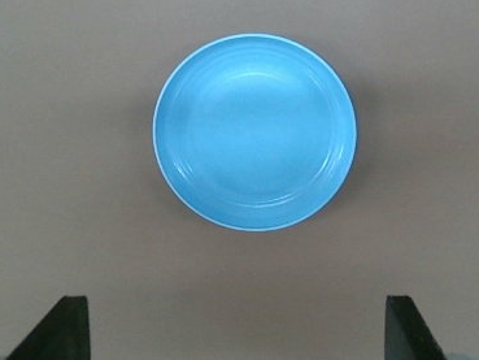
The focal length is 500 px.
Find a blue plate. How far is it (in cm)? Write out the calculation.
Pixel: (253, 117)
Edge pixels: (183, 61), (325, 203)
Size in the image = √((325 - 183)² + (203 - 61)²) = 201 px
Physical size ≈ 19.7 cm
Depth = focal length · physical size / size in the image = 500 · 19.7 / 201 = 49.0 cm
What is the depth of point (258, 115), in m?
0.509
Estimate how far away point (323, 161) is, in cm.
51.1
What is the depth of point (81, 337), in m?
0.145
